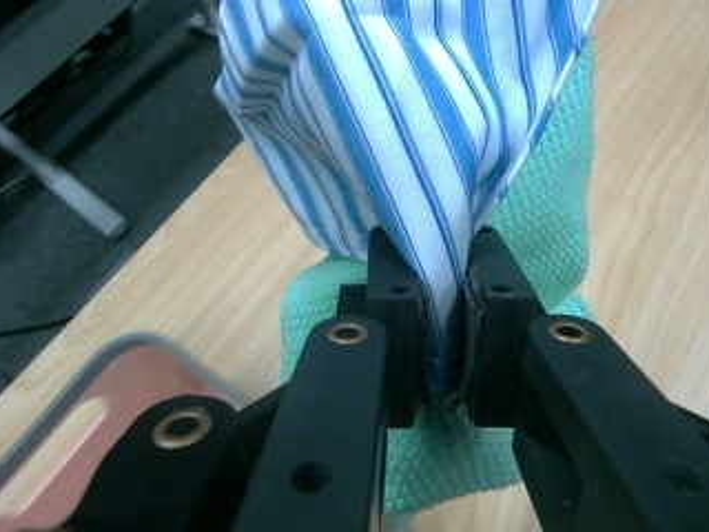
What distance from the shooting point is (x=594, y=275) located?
329mm

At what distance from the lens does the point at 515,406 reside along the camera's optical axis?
0.09m

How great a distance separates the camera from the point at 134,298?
437 millimetres

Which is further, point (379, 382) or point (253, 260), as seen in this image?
point (253, 260)

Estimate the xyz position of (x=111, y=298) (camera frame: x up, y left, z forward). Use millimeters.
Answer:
(-29, 213, 444)

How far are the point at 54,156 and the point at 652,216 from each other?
72.30 inches

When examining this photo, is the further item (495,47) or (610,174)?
(610,174)

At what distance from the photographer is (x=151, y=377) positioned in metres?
0.35

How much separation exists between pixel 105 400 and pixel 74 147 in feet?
5.29

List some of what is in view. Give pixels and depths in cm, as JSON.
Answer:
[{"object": "striped cloth", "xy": [402, 123], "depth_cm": 9.0}]

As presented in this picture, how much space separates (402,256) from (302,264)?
0.31 meters

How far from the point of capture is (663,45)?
1.340ft

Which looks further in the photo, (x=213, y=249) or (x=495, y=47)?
(x=213, y=249)

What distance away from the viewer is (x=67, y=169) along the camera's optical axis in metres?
1.62

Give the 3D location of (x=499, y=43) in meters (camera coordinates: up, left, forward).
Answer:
(0.046, -0.030, 0.096)

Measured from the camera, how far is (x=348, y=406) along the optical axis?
0.06m

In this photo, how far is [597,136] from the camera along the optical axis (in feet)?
1.27

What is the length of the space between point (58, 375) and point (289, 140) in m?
0.40
